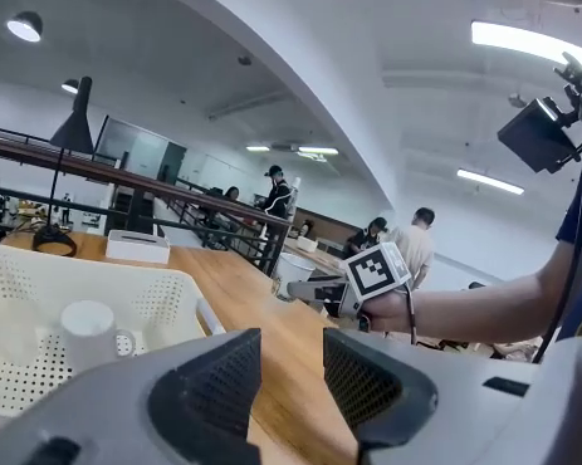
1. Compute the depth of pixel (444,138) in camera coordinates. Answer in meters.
2.697
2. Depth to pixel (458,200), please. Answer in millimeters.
3472
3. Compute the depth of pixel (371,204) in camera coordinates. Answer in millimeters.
4707
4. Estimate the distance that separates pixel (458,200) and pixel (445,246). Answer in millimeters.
1126
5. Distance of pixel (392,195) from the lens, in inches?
151.0
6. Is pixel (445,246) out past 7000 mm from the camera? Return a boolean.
False
